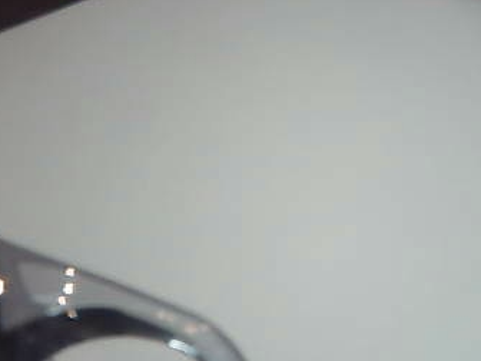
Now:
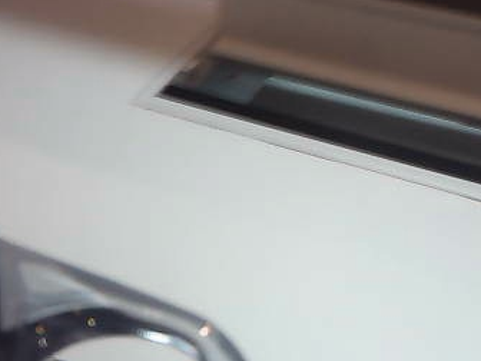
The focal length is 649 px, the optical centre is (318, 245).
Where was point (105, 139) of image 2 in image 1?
out of view
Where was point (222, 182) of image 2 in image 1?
out of view
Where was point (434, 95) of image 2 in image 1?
out of view
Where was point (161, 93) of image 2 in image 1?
out of view
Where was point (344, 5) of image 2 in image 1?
out of view
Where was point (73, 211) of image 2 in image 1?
out of view
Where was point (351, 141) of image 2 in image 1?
out of view
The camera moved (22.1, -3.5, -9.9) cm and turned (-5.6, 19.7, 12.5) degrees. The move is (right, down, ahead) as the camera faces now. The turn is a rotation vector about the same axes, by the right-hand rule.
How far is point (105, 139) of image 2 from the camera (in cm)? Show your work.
In image 1: out of view, so can't triangulate
Depth by eye ≈ 45.4 cm
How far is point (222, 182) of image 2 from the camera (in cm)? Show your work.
In image 1: out of view, so can't triangulate
Depth by eye ≈ 42.4 cm
